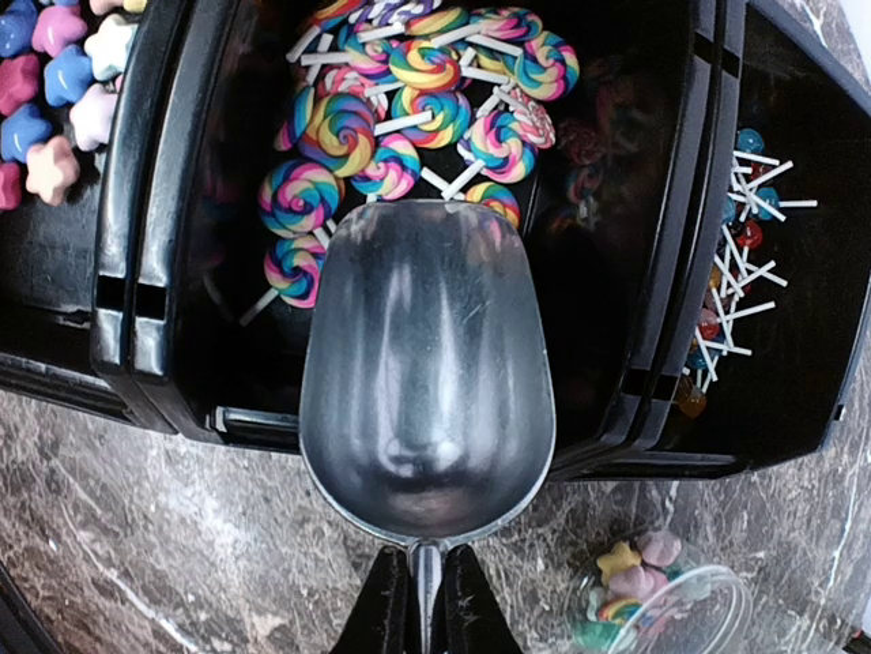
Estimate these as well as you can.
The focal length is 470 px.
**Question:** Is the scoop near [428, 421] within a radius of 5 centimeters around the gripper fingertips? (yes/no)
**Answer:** yes

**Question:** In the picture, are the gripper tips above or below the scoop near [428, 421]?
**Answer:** below

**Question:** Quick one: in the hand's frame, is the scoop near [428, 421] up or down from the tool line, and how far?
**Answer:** up 2.4 centimeters

